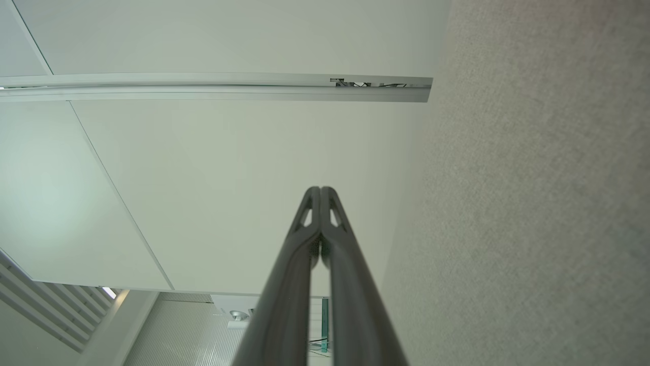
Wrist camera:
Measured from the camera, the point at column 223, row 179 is 83.6 cm away.
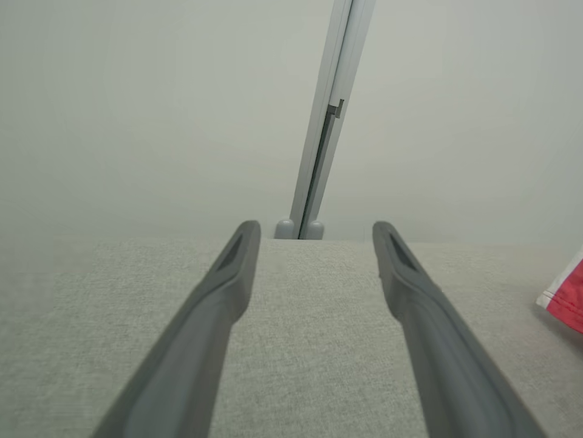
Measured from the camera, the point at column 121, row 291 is 25.0 cm away.
